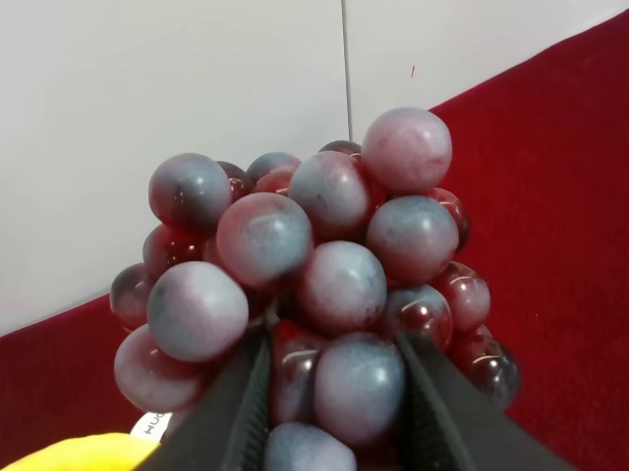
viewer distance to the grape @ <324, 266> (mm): 109
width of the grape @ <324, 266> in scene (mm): 16
